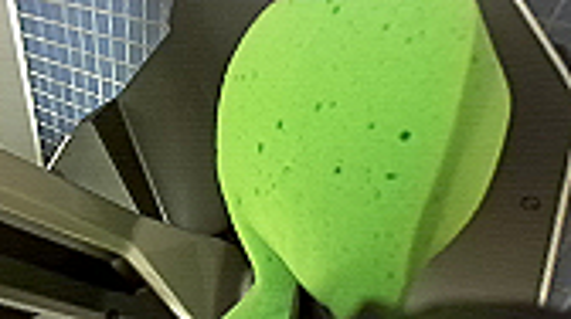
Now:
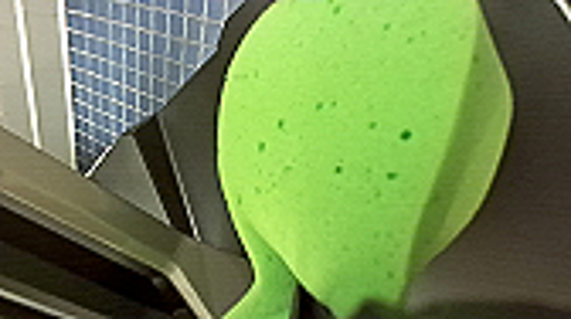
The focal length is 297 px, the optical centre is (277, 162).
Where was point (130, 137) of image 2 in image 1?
[89, 124]
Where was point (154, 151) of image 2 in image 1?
[115, 137]
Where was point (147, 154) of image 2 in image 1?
[108, 141]
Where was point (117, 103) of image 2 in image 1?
[77, 91]
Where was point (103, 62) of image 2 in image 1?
[61, 48]
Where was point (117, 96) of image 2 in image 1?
[76, 83]
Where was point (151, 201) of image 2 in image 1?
[116, 189]
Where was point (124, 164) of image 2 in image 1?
[85, 152]
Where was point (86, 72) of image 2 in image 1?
[41, 60]
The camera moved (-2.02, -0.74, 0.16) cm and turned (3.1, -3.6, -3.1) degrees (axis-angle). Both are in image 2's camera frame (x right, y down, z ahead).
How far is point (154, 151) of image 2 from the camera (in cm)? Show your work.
In image 1: (115, 137)
Lens distortion: small
Without the rotation = (115, 137) rotated by (-3.1, 3.6, 3.1) degrees = (140, 146)
Parallax in x = 140 − 154 = -14 px
Pixels from centre = 140 − 277 = -137 px
Depth = (focal length × move right − pixels from centre × move ahead) ÷ parallax = (297 × (-2.02) − (-137) × 0.16) ÷ (-14) = (-599.94 − (-21.92)) ÷ (-14) = -578.02 ÷ (-14) = 41.3 cm
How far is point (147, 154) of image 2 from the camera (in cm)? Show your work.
In image 1: (108, 141)
Lens distortion: small
Without the rotation = (108, 141) rotated by (-3.1, 3.6, 3.1) degrees = (133, 149)
Parallax in x = 133 − 147 = -14 px
Pixels from centre = 133 − 277 = -144 px
Depth = (focal length × move right − pixels from centre × move ahead) ÷ parallax = (297 × (-2.02) − (-144) × 0.16) ÷ (-14) = (-599.94 − (-23.04)) ÷ (-14) = -576.9 ÷ (-14) = 41.2 cm
